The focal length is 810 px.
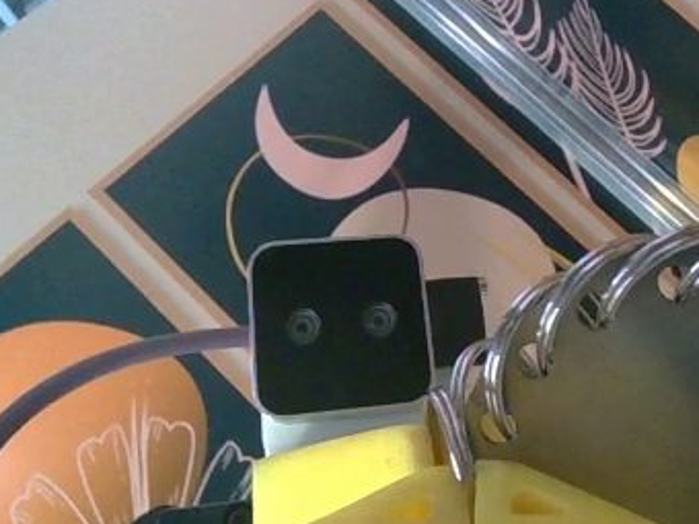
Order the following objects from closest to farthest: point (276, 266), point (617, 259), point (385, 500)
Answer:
1. point (385, 500)
2. point (617, 259)
3. point (276, 266)

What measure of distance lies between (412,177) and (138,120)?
0.291m

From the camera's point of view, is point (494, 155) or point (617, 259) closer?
point (617, 259)

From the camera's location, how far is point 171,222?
0.850 metres

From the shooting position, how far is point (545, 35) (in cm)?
80.1

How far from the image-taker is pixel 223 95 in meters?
0.880

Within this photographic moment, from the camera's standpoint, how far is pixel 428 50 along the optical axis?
89.3cm

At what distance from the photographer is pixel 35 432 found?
0.804 metres

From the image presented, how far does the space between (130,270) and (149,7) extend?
11.41 inches

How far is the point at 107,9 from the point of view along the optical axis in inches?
35.22

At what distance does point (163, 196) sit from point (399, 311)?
691 mm

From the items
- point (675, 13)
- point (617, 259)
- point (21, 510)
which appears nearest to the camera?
point (617, 259)

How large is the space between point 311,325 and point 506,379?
0.092 meters

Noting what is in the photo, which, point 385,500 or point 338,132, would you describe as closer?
point 385,500

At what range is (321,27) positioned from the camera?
2.946 ft

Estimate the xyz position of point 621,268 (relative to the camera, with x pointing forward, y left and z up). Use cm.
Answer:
(11.2, -3.9, -0.1)

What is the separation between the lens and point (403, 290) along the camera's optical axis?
0.658 ft

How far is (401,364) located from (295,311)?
0.028 m

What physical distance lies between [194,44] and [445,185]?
0.312m

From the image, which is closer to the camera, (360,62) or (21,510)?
(21,510)

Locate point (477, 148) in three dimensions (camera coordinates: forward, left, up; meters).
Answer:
(0.867, -0.139, 0.123)

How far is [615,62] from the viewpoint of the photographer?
0.740 meters

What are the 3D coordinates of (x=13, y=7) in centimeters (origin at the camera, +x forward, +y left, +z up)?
(293.0, 116.1, 89.0)
